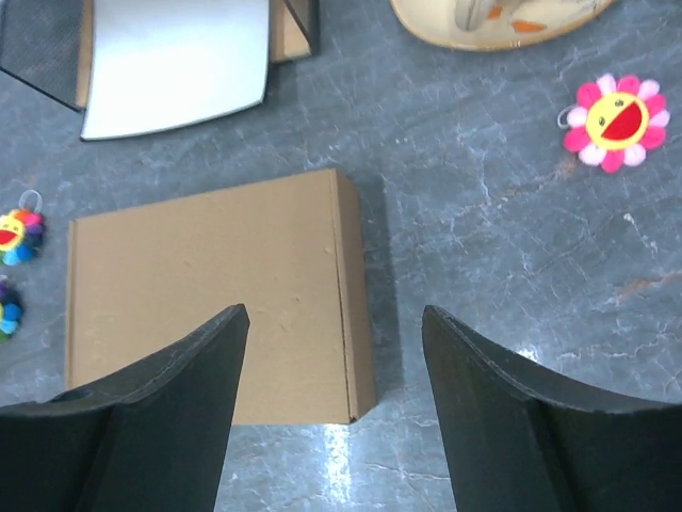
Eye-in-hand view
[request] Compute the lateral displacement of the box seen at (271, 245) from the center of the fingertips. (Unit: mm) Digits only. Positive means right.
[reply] -48
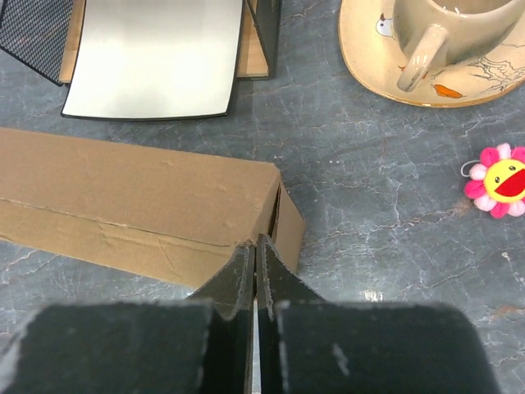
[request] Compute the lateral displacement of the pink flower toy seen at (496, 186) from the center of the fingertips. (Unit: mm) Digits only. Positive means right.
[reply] 217
